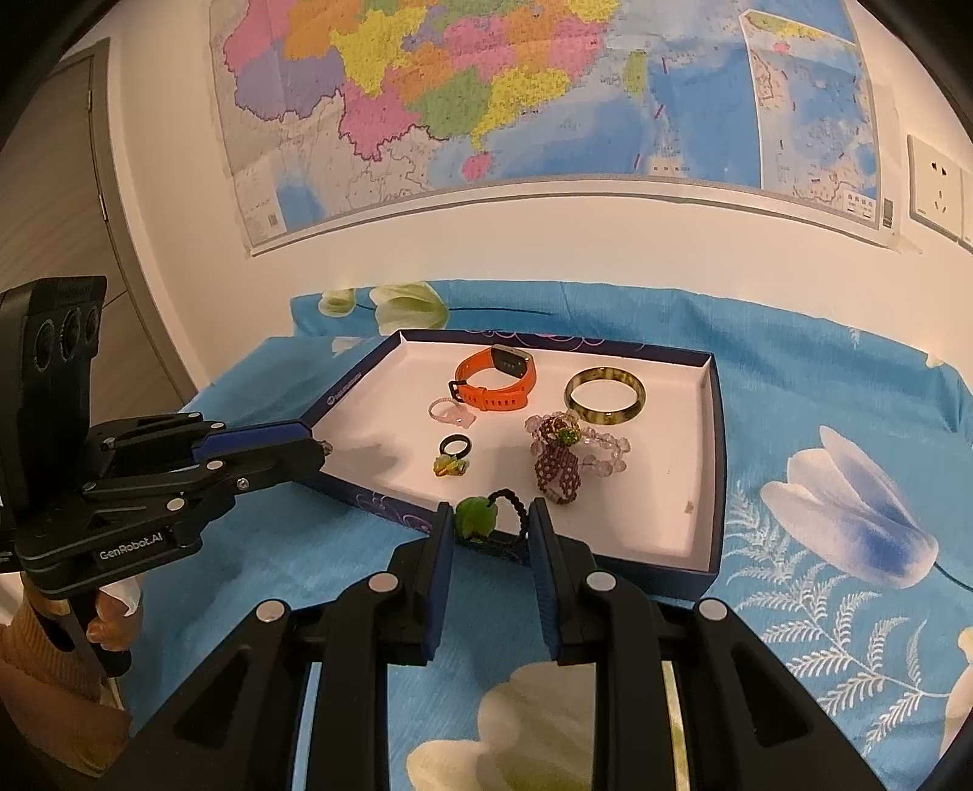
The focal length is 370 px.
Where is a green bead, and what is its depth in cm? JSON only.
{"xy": [474, 520], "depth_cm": 12.1}
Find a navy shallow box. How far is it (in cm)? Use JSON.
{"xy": [650, 520], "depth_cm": 19.1}
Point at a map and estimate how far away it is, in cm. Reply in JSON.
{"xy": [427, 127], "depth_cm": 30.5}
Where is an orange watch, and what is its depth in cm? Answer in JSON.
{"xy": [511, 361], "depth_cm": 30.9}
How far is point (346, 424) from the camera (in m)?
0.30
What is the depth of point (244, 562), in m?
0.21
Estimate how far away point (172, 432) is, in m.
0.13
